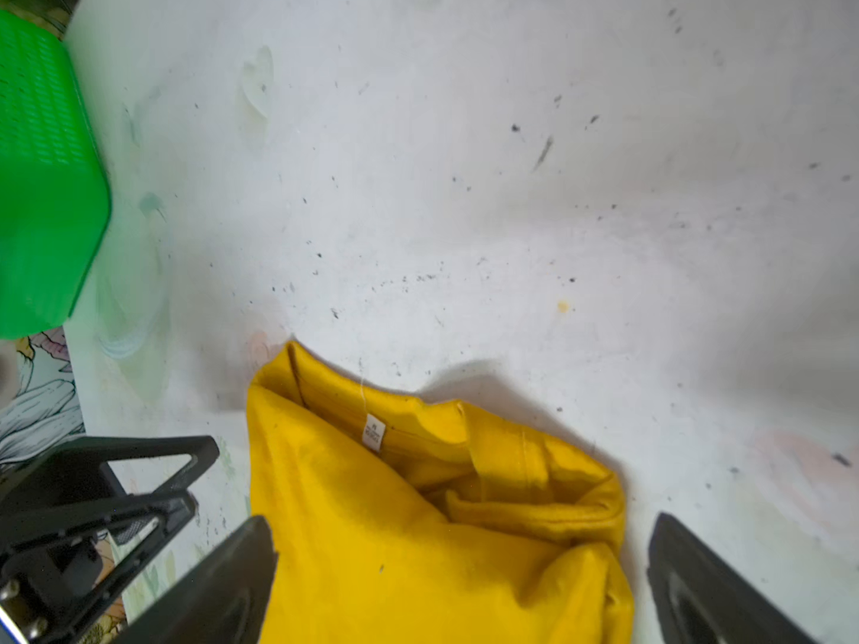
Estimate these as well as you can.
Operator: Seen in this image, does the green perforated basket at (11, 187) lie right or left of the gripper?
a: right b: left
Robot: b
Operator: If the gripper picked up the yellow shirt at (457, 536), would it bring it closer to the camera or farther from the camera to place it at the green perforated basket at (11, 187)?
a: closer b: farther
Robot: b
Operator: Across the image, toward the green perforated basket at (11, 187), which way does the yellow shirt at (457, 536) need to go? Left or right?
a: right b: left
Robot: b
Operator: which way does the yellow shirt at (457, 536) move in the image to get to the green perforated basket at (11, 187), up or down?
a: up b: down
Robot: a
